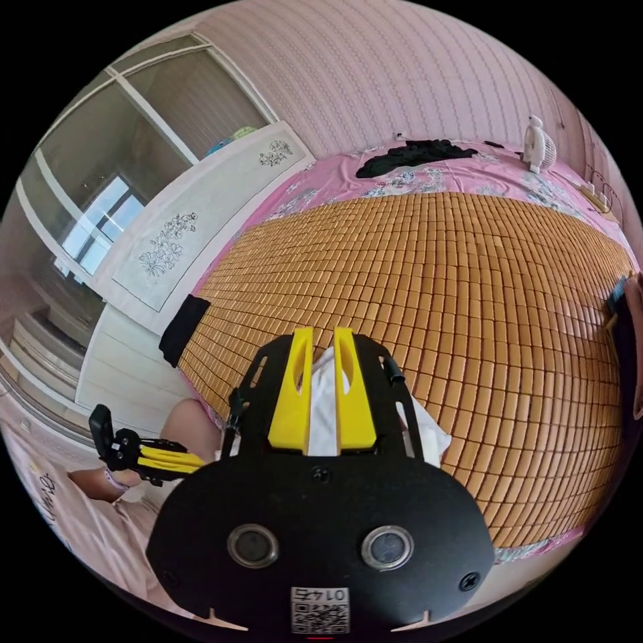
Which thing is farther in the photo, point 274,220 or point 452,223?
point 274,220

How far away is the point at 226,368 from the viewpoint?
476 millimetres

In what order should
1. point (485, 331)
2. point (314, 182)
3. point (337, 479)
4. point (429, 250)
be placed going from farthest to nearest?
point (314, 182)
point (429, 250)
point (485, 331)
point (337, 479)

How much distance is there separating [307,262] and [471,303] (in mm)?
441

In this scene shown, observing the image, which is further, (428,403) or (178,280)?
(178,280)

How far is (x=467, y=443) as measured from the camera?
0.190 meters

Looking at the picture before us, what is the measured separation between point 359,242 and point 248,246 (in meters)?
0.614

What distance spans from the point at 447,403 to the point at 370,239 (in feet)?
1.447

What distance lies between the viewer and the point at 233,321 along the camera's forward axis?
56.5cm

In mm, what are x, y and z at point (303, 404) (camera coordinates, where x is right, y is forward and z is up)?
(-7, 71, -30)

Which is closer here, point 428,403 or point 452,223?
point 428,403

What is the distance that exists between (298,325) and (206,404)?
1.178ft

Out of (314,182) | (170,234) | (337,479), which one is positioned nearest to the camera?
(337,479)

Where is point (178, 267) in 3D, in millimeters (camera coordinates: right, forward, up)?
(-799, 839, 335)

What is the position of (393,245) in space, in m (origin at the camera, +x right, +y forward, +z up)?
(0.183, 0.435, 0.210)

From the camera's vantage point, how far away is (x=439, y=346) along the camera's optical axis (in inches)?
11.09

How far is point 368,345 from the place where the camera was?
0.099 metres

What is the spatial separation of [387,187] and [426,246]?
1.415ft

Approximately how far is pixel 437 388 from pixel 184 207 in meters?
1.348

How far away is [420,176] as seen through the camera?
570 millimetres

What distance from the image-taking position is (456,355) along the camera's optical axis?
0.260 metres

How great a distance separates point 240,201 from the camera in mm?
1019

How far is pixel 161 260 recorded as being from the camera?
29.87 inches
